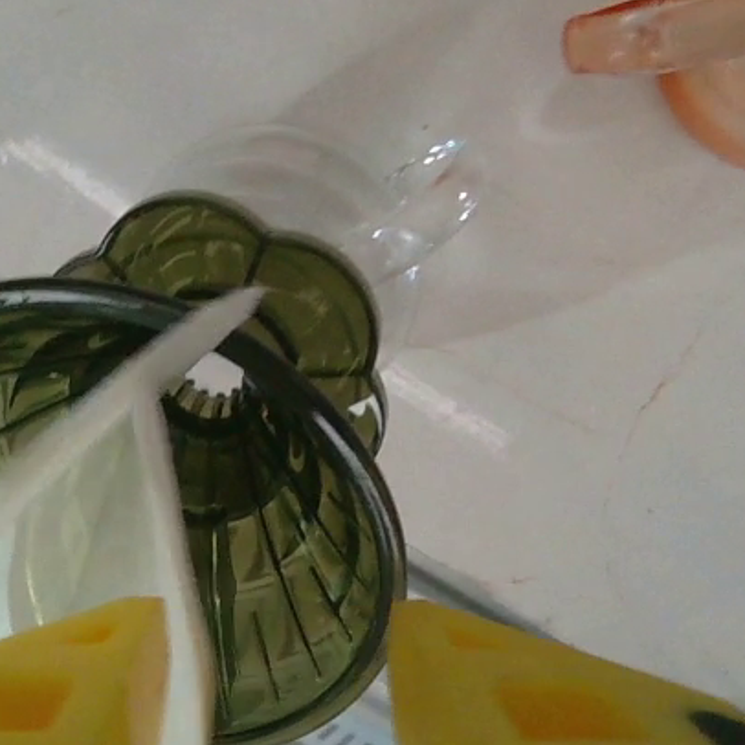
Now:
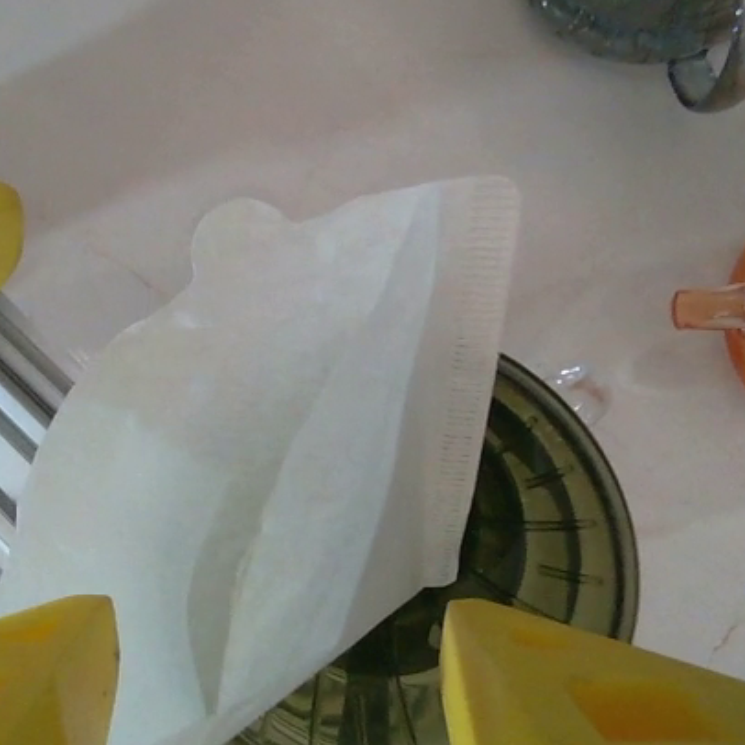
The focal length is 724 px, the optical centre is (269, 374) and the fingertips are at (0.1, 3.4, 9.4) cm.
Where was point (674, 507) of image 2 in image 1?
[594, 269]
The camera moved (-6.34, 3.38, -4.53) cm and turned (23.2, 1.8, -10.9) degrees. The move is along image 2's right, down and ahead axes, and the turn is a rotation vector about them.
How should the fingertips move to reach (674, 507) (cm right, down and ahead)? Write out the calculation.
In image 1: (594, 269)
Lens distortion: small
Corrected for the turn = (594, 269) rotated by (-23.2, -1.8, 10.9) degrees = (565, 629)
Disparity in y = 629 - 507 = 122 px
Pixels from centre = 629 - 374 = 255 px
Depth = (focal length × move down - pixels from centre × move ahead) / disparity = (724 × 3.38 - 255 × (-4.53)) / 122 = (2447.12 - (-1155.15)) / 122 = 3602.27 / 122 = 29.5 cm
Right of the camera ≈ 16.6 cm
Down from the camera ≈ 5.5 cm
Offset = (right, down, depth) - fingertips = (16.6, 5.5, 29.5) - (0.1, 3.4, 9.4) = (16.5, 2.1, 20.1) cm
Between the fingers? no
